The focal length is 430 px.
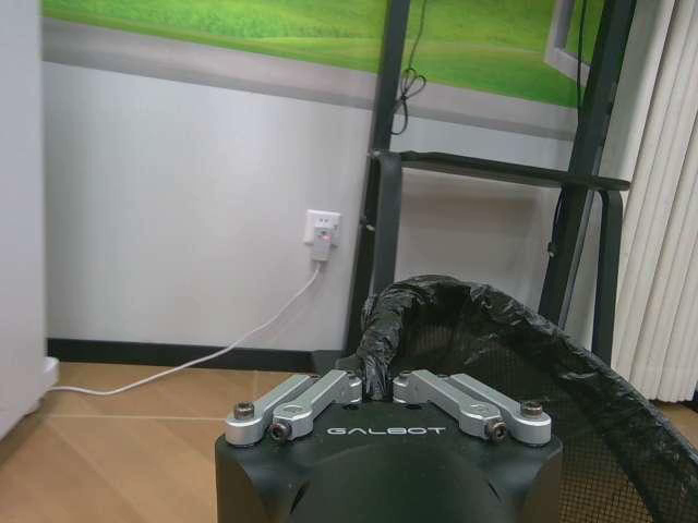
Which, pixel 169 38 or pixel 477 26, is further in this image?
pixel 477 26

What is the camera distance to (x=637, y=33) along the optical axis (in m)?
1.025

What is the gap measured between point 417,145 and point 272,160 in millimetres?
360

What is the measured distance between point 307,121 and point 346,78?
13.6 cm

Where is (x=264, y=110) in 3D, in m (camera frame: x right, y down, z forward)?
(-0.200, -0.366, 0.998)

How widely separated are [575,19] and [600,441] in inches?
46.30

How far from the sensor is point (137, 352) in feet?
3.483

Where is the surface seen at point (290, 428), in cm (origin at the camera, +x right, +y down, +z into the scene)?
(-1.9, 5.2, 13.9)

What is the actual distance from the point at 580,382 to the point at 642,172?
1.007 meters

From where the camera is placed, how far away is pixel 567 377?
26.1 cm

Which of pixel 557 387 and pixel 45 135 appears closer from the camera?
pixel 557 387

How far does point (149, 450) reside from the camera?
770 millimetres

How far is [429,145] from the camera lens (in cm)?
107.4

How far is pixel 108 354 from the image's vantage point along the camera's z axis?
1052mm

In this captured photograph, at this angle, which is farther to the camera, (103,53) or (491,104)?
(491,104)

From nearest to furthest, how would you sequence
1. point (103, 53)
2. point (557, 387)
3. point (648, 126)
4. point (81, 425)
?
1. point (557, 387)
2. point (81, 425)
3. point (103, 53)
4. point (648, 126)

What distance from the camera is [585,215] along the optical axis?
108.8 centimetres

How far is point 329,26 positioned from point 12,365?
91.7cm

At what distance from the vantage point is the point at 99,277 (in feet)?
3.342

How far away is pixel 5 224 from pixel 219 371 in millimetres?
593

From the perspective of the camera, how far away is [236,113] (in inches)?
38.94

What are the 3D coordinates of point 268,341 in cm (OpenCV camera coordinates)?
(-21.3, 19.4, 112.0)

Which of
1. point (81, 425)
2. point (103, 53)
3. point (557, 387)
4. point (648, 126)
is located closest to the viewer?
point (557, 387)
